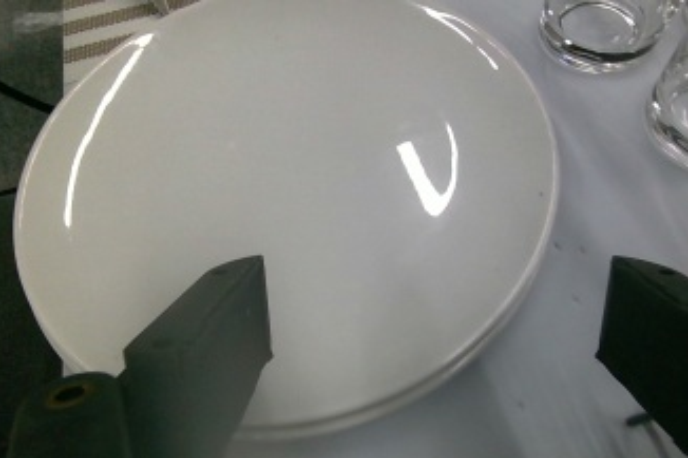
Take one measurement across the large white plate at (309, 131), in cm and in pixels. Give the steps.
Real size ≈ 19.0 cm
Edges: (15, 218), (551, 218)
Apparent size = 551 - 15 = 536 px
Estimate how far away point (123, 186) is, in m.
0.18
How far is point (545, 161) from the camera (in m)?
0.17
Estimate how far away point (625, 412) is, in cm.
15.0
